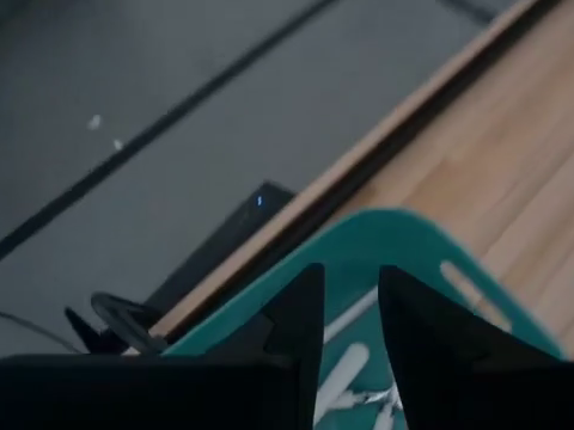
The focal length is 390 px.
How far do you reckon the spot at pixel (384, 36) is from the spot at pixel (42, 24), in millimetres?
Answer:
Approximately 1621 millimetres
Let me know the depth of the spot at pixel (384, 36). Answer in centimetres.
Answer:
Approximately 160.8 centimetres
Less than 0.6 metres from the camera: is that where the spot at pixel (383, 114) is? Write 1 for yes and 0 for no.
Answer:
0
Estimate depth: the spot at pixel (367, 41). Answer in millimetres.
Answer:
Approximately 1610 millimetres
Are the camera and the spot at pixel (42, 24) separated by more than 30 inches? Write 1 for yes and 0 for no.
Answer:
1
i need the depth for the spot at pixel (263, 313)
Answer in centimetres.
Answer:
Approximately 7.4 centimetres
